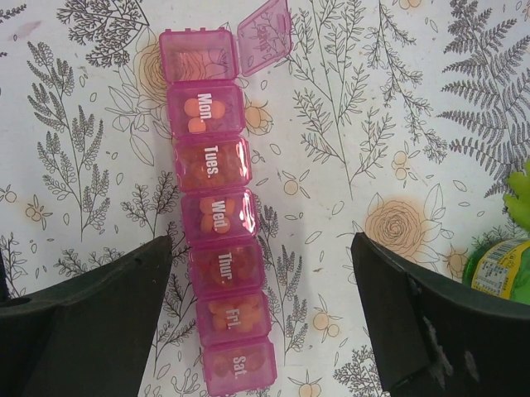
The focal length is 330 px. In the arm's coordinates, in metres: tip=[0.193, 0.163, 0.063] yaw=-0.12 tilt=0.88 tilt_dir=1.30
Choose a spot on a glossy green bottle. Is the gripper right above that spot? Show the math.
Glossy green bottle: pixel (497, 269)
Spot straight below the gripper: (253, 236)
Offset right in the picture ≈ 0.150 m
Offset up in the picture ≈ -0.021 m
Picture right, in the arm's axes = (cos(yaw), sin(yaw)) = (cos(-0.12), sin(-0.12)) = (0.993, -0.120)
Picture up, in the arm's axes = (-sin(yaw), cos(yaw)) = (0.120, 0.993)
Move = offset right × picture right + offset up × picture up = 0.150 × (0.993, -0.120) + (-0.021) × (0.120, 0.993) = (0.146, -0.039) m
Goal = tip + move = (0.193, 0.163) + (0.146, -0.039) = (0.339, 0.124) m
Length of the move = √(0.146² + (-0.039)²) = 0.151 m
Lined up (within 0.02 m)? 0.151 ≥ 0.02, so no
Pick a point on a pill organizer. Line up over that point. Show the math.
Pill organizer: pixel (220, 215)
Spot straight below the gripper: (253, 236)
Offset right in the picture ≈ -0.018 m
Offset up in the picture ≈ 0.012 m
Picture right, in the arm's axes = (cos(yaw), sin(yaw)) = (cos(-0.12), sin(-0.12)) = (0.993, -0.120)
Picture up, in the arm's axes = (-sin(yaw), cos(yaw)) = (0.120, 0.993)
Move = offset right × picture right + offset up × picture up = -0.018 × (0.993, -0.120) + 0.012 × (0.120, 0.993) = (-0.016, 0.014) m
Goal = tip + move = (0.193, 0.163) + (-0.016, 0.014) = (0.177, 0.177) m
Length of the move = √((-0.016)² + 0.014²) = 0.021 m
Lined up already (within 0.02 m)? 0.021 ≥ 0.02, so no
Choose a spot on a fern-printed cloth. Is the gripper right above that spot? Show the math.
Fern-printed cloth: pixel (373, 107)
Spot straight below the gripper: (253, 236)
Offset right in the picture ≈ 0.081 m
Offset up in the picture ≈ 0.080 m
Picture right, in the arm's axes = (cos(yaw), sin(yaw)) = (cos(-0.12), sin(-0.12)) = (0.993, -0.120)
Picture up, in the arm's axes = (-sin(yaw), cos(yaw)) = (0.120, 0.993)
Move = offset right × picture right + offset up × picture up = 0.081 × (0.993, -0.120) + 0.080 × (0.120, 0.993) = (0.090, 0.070) m
Goal = tip + move = (0.193, 0.163) + (0.090, 0.070) = (0.283, 0.233) m
Length of the move = √(0.090² + 0.070²) = 0.114 m
Lined up (within 0.02 m)? 0.114 ≥ 0.02, so no
